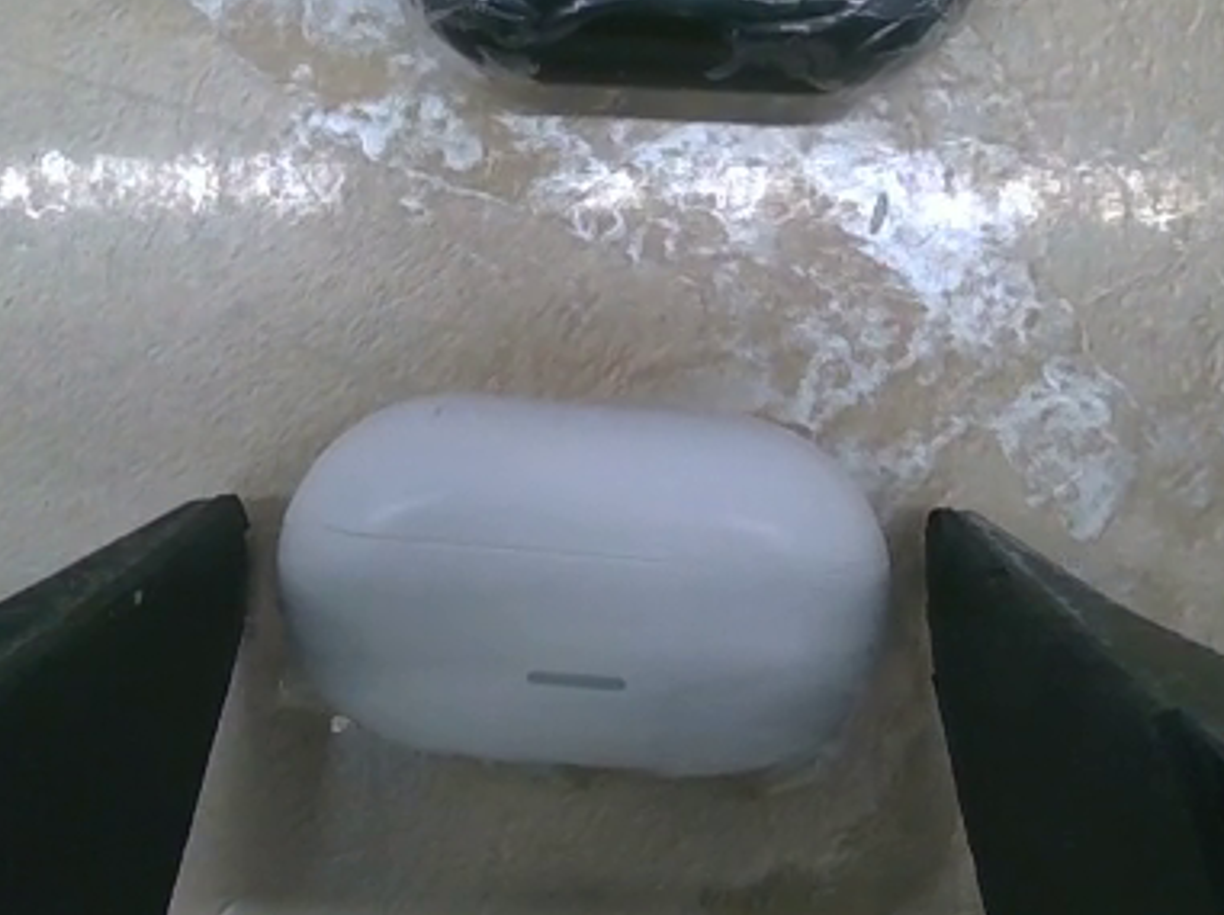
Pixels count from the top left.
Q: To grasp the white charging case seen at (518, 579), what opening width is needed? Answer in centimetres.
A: About 3.8 centimetres, judging by the image.
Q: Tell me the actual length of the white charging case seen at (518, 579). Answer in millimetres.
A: Probably 65 millimetres.
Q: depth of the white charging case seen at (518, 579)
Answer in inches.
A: The white charging case seen at (518, 579) sits about 5.1 inches away.
